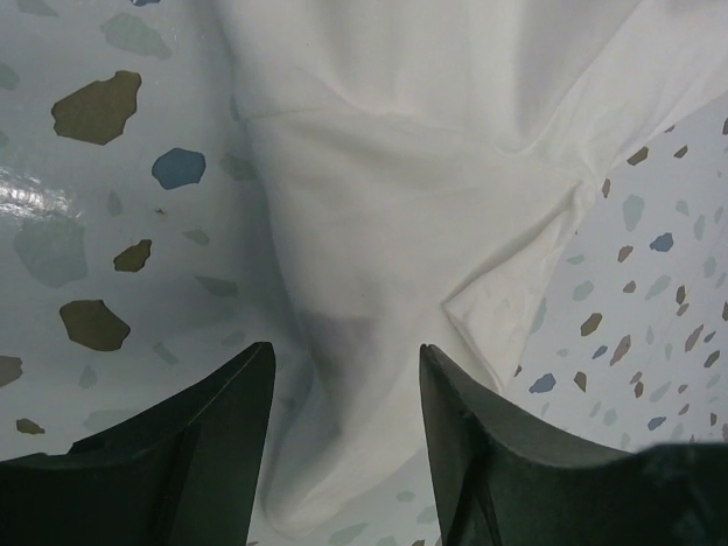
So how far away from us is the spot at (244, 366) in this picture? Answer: 11.6 cm.
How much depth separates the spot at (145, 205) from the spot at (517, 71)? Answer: 3.5 cm.
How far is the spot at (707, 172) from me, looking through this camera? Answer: 24.4 cm.
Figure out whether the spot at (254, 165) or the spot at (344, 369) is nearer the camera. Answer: The spot at (254, 165).
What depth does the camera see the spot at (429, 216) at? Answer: 18.2 cm.
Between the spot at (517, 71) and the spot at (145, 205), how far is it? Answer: 14.3 cm.
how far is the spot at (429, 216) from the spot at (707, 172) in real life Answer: 17.6 cm.
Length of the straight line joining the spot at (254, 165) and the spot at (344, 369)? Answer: 9.1 cm.
